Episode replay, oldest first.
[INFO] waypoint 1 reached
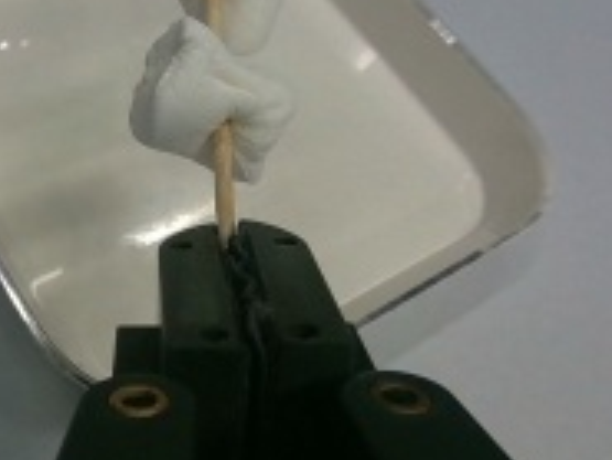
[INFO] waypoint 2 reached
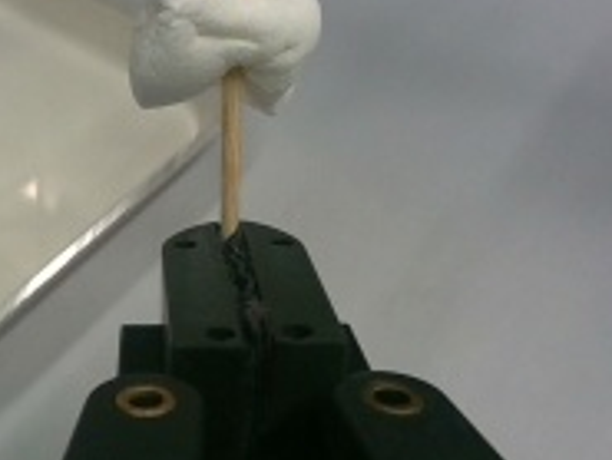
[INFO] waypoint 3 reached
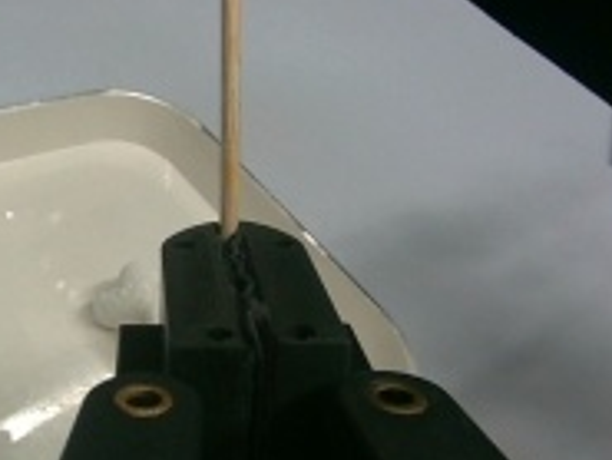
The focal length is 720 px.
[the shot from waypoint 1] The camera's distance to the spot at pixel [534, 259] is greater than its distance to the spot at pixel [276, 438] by 14 cm.
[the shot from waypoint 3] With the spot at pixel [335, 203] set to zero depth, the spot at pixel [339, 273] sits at -6 cm.
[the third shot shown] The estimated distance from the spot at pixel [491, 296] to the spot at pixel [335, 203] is 7 cm.
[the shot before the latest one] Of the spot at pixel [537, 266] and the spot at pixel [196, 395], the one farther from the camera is the spot at pixel [537, 266].
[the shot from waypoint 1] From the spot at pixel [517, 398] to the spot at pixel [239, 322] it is 12 cm.
